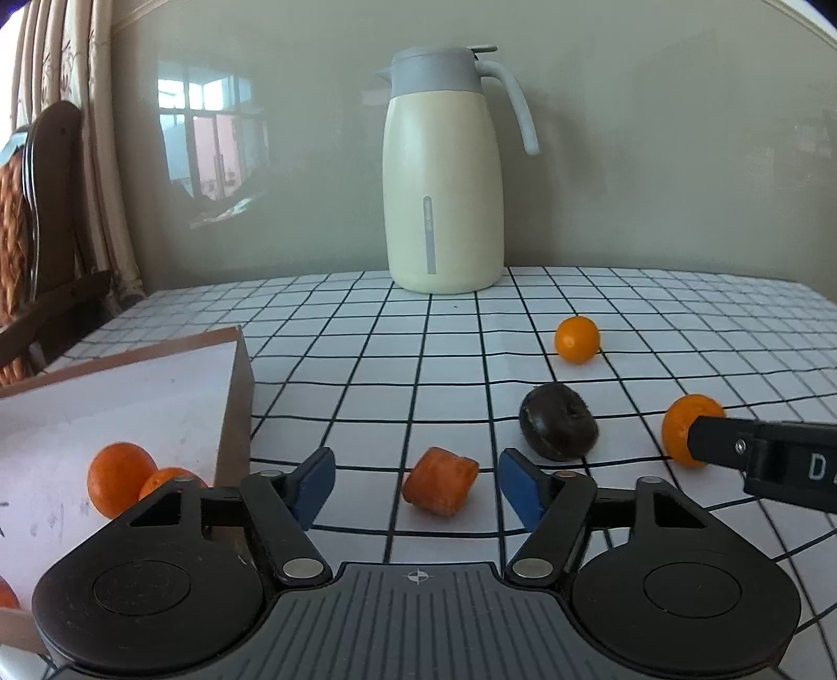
For the smaller orange at 577,339 and the orange chunk to be equally far from the camera by moving only the orange chunk, should the orange chunk go toward the camera or away from the camera?
away from the camera
Which side of the smaller orange at 577,339, left or right from the camera's view, can a gripper come in from sideways with no risk of bumping the cream jug?
right
To make the orange chunk's bounding box enclose the smaller orange at 577,339 as well, do you extend it on the right or left side?
right
Which side of centre, left or right, is the only one the dark round fruit at 558,429 is present in?
right
Cutting away the image from the top down, is the smaller orange at 577,339 gone before the cream jug?
no
